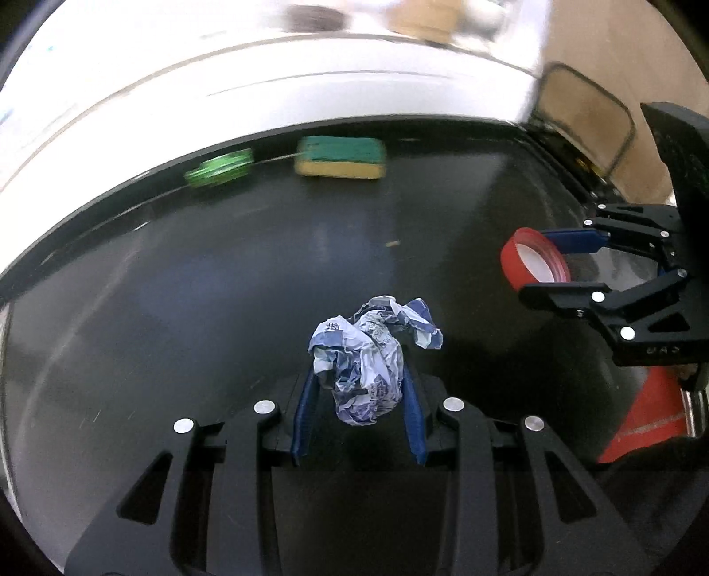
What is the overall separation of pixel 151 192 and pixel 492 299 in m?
0.450

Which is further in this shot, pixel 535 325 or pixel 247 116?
pixel 247 116

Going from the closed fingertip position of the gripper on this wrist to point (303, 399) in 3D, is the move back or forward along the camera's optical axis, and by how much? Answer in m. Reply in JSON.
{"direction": "back", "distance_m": 0.039}

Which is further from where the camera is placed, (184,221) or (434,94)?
(434,94)

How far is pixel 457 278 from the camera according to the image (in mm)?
253

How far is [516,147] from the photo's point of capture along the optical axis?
1.455ft

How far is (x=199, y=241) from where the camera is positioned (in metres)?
0.261

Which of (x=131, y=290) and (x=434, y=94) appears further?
(x=434, y=94)

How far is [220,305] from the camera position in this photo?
22.2 cm

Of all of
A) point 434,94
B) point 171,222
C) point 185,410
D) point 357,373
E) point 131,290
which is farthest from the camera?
point 434,94

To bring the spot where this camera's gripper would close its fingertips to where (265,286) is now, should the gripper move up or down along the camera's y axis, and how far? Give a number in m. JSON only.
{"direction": "up", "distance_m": 0.038}

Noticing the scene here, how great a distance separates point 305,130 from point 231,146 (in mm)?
105

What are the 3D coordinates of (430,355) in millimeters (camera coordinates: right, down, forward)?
(62, 54, 211)

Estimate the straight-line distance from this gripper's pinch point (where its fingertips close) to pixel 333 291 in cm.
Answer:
11.4

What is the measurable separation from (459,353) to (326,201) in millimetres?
215

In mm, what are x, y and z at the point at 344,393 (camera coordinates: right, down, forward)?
(-4, 42, 104)

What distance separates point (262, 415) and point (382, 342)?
5.9cm

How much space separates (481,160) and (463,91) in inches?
6.37

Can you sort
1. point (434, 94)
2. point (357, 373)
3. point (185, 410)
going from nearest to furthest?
1. point (357, 373)
2. point (185, 410)
3. point (434, 94)

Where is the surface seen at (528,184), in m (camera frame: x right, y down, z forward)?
(0.296, -0.177, 0.365)

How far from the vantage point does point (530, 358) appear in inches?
8.31

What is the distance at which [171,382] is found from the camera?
184mm

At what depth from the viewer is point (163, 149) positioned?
0.941 ft

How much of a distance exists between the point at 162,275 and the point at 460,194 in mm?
369

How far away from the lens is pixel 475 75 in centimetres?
35.8

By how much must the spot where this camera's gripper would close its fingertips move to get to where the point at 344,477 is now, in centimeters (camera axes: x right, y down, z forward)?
(-0.6, 9.7, 2.8)

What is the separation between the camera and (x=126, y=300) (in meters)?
0.209
